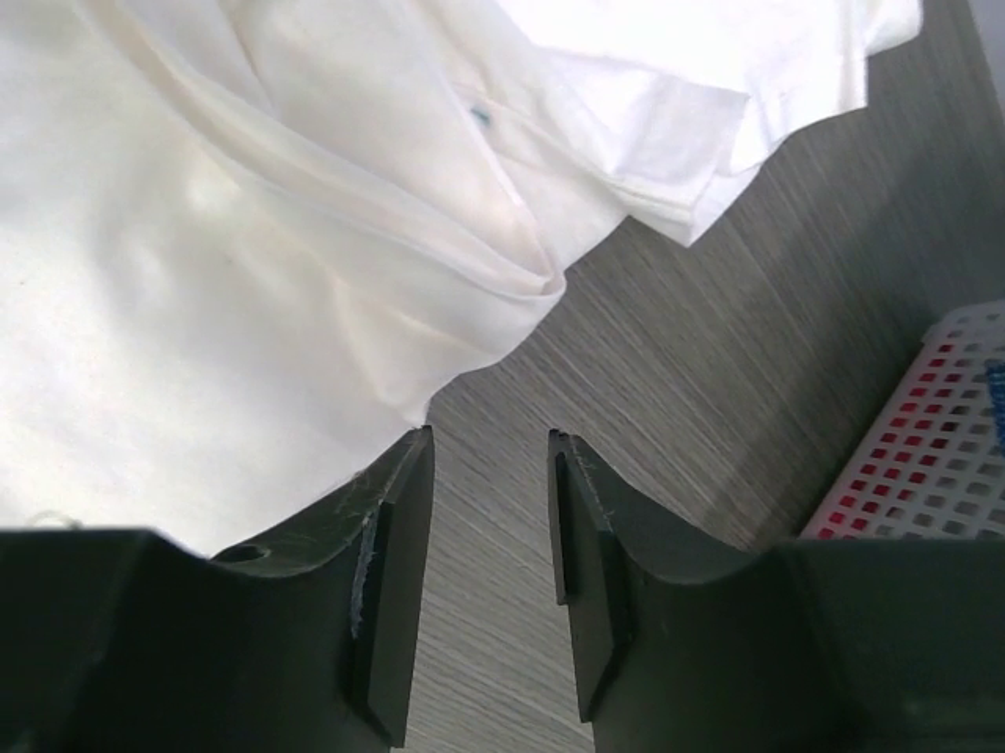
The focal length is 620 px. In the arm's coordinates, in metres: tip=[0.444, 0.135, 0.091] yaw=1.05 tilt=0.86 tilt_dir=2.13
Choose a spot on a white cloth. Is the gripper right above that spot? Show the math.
White cloth: pixel (288, 212)
Going straight down, the gripper lands at: (420, 412)
Error right in the image ≈ -0.040 m
Error up in the image ≈ 0.056 m
Image right, in the arm's axes = (cos(yaw), sin(yaw)) = (cos(1.05), sin(1.05)) = (0.498, 0.867)
Image up, in the arm's axes = (-sin(yaw), cos(yaw)) = (-0.867, 0.498)
Move = error right * image right + error up * image up = -0.040 * (0.498, 0.867) + 0.056 * (-0.867, 0.498) = (-0.068, -0.007) m
Target = tip + move = (0.444, 0.135) + (-0.068, -0.007) = (0.376, 0.128) m
Distance to move = sqrt((-0.068)^2 + (-0.007)^2) = 0.068 m
Lined up (within 0.02 m)? 0.068 >= 0.02, so no
